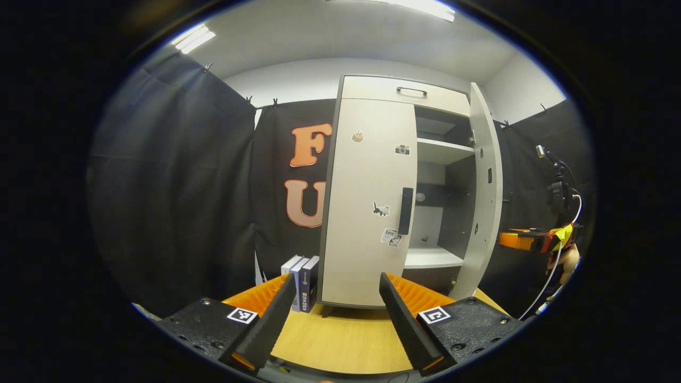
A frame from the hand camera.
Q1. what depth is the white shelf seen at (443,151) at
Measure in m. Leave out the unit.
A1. 0.540

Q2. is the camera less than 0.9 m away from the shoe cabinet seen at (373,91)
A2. yes

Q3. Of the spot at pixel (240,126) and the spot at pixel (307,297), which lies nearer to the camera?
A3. spot at pixel (307,297)

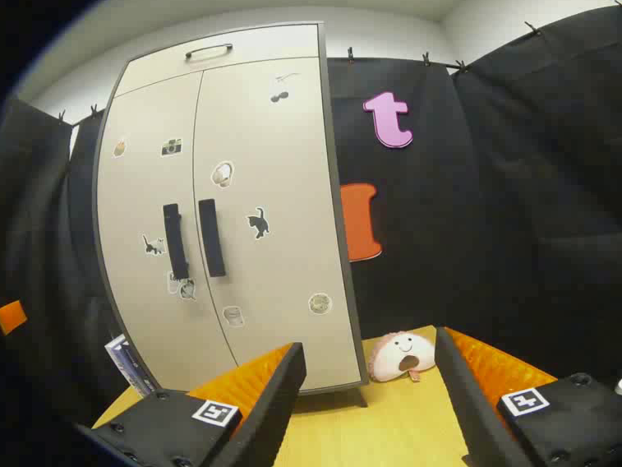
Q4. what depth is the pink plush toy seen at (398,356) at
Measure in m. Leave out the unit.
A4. 0.662

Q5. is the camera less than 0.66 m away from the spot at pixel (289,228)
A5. yes

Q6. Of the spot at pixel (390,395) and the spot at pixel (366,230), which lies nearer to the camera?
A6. spot at pixel (390,395)

